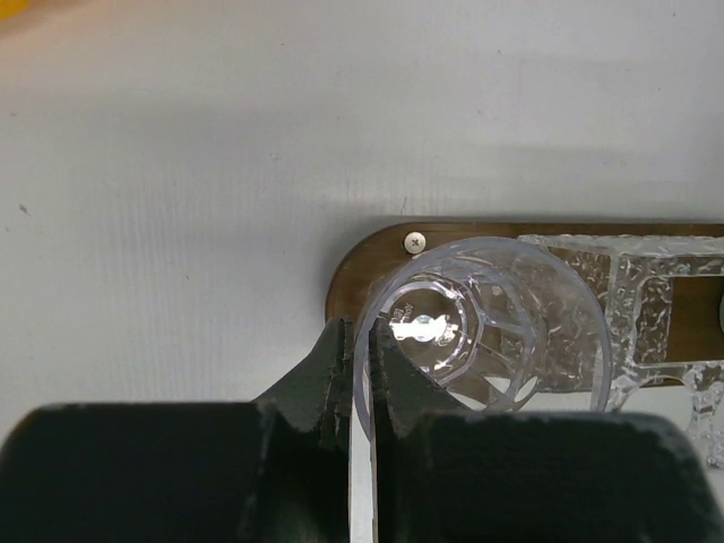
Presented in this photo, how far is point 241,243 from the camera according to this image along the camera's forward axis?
249 millimetres

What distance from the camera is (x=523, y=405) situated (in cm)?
18.3

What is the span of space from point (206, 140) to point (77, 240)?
8.8cm

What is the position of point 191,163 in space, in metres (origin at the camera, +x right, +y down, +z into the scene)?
(-0.092, -0.061, 0.238)

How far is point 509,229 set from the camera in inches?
9.52

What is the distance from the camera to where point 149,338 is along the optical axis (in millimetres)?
250

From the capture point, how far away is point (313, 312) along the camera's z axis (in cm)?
26.0

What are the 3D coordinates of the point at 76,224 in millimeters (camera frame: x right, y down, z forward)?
(-153, -28, 236)

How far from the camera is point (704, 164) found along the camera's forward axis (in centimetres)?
27.9

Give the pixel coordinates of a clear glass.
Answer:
[487,328]

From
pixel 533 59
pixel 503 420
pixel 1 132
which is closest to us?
pixel 503 420

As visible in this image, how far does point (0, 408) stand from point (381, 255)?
0.230 m

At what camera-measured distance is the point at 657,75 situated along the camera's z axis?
0.873 ft

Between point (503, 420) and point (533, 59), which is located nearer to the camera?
point (503, 420)

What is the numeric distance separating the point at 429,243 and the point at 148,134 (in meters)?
0.160

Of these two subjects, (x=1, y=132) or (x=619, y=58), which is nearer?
(x=1, y=132)

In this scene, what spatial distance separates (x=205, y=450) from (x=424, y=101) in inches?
9.81

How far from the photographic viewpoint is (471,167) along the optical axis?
25.9 centimetres
